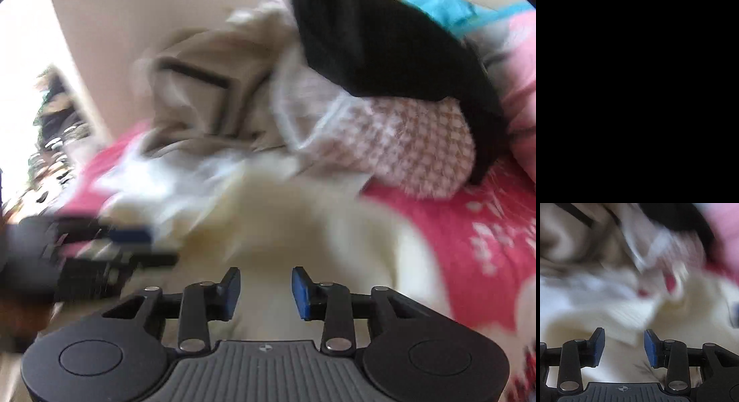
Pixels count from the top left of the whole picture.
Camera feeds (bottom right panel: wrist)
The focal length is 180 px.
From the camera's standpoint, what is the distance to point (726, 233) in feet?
1.44

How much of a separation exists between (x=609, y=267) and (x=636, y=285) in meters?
0.06

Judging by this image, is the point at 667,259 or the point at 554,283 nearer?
the point at 554,283

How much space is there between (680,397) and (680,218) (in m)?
0.35

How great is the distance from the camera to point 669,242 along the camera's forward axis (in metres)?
0.34

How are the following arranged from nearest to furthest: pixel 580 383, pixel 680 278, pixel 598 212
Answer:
pixel 580 383 → pixel 598 212 → pixel 680 278

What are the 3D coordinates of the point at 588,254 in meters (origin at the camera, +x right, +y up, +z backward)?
(-0.086, 0.080, -0.296)

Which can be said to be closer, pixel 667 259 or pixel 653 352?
pixel 653 352

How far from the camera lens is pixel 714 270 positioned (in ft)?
1.59

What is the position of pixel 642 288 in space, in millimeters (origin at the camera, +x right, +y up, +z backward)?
(5, 26, -336)

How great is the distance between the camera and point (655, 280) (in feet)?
1.21

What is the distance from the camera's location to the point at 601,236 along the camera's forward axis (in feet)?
0.97

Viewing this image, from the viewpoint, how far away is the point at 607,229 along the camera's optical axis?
0.30 meters

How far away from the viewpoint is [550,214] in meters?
0.22

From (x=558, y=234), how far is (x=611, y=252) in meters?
0.10

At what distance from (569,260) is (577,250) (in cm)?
2.6

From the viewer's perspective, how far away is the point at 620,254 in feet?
1.09
